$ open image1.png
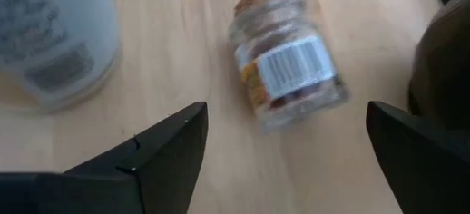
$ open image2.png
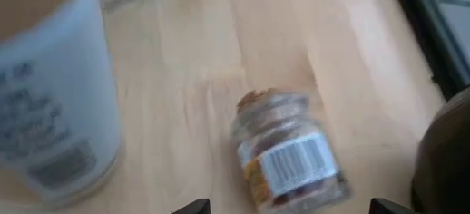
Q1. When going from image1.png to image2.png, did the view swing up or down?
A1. up

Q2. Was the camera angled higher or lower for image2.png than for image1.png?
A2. higher

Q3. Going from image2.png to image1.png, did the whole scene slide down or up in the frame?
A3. up

